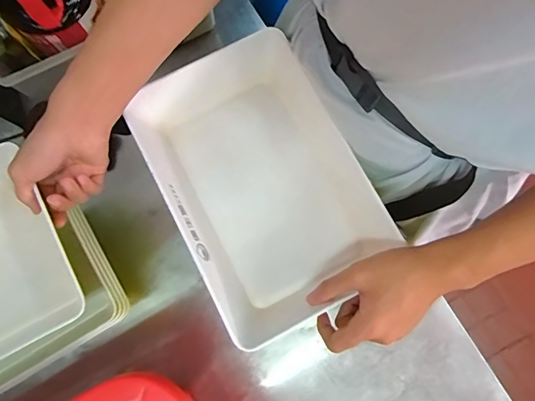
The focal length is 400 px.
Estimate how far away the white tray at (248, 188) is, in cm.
45.1
